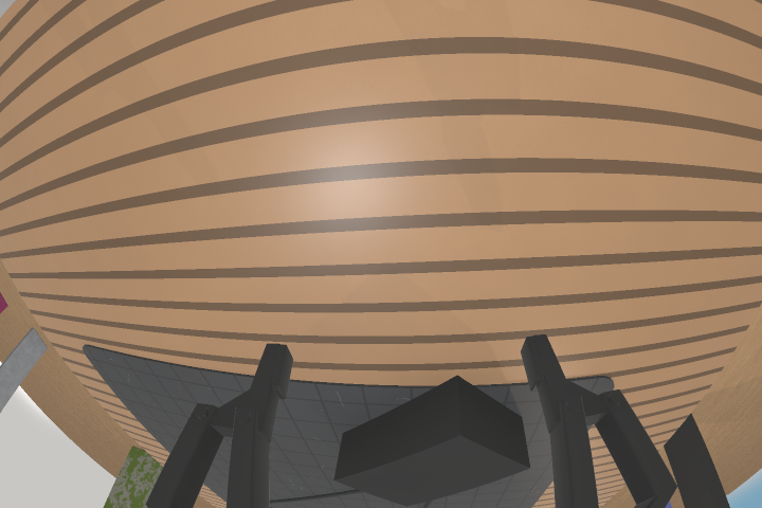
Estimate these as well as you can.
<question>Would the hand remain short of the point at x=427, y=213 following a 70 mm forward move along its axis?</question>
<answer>nope</answer>
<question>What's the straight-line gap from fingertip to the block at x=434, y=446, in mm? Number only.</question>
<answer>53</answer>
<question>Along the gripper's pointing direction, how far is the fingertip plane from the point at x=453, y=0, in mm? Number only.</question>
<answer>38</answer>
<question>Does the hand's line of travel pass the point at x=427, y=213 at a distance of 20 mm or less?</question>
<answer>nope</answer>
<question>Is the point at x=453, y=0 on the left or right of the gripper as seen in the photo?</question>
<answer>right</answer>
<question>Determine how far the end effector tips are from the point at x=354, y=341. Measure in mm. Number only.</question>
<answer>41</answer>
